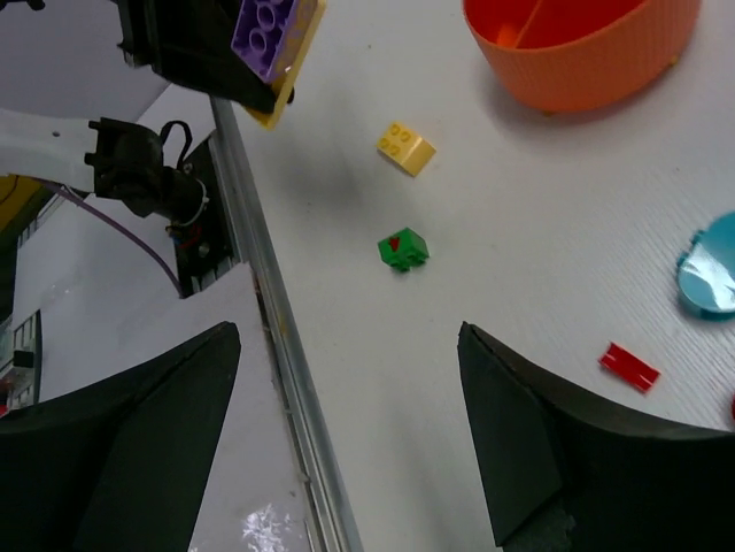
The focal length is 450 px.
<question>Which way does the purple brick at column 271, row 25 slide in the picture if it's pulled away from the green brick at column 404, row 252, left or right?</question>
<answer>left</answer>
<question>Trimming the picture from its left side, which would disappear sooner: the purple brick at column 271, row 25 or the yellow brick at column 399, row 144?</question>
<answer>the purple brick</answer>
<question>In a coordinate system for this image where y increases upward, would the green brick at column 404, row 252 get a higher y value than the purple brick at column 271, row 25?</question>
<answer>no</answer>
